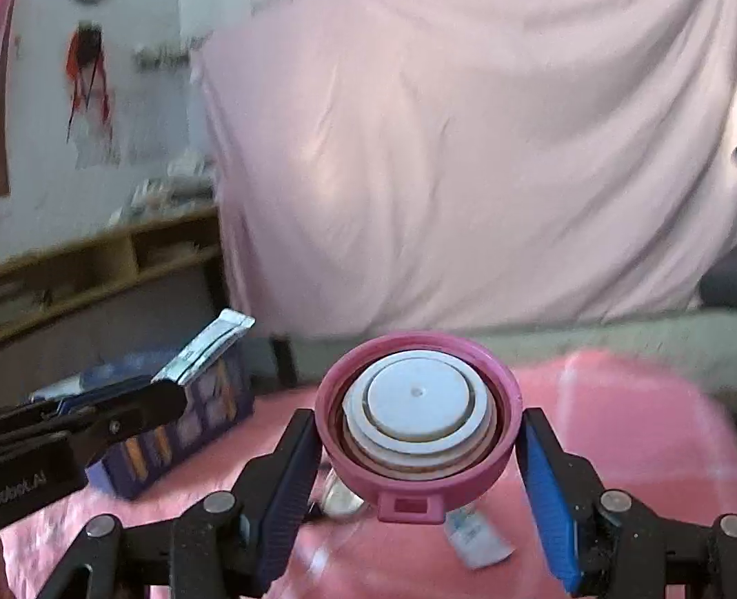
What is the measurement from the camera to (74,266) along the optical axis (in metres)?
0.971

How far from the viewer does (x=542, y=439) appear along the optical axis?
0.092 meters

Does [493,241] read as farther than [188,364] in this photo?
Yes

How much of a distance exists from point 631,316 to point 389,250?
0.704m

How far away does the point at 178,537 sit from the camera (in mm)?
64

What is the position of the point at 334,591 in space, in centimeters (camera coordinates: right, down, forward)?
(-2.0, 13.4, 16.2)

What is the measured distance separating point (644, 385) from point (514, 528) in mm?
159

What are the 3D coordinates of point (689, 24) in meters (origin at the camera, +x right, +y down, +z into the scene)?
(0.771, -0.709, 0.654)

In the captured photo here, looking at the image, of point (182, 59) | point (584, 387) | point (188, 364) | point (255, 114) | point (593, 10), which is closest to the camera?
point (188, 364)

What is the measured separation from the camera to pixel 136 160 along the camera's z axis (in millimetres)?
1301

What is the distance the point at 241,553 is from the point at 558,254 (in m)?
1.085

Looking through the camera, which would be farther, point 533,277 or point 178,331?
point 178,331

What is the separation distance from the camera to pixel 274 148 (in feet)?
4.161

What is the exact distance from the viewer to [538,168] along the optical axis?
0.976 meters

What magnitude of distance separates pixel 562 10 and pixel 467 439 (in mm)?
1148

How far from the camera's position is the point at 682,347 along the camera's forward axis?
37.02 inches

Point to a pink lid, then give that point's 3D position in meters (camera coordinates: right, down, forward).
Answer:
(418, 419), at (0.012, 0.030, 0.103)

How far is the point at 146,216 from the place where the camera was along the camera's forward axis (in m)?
1.152
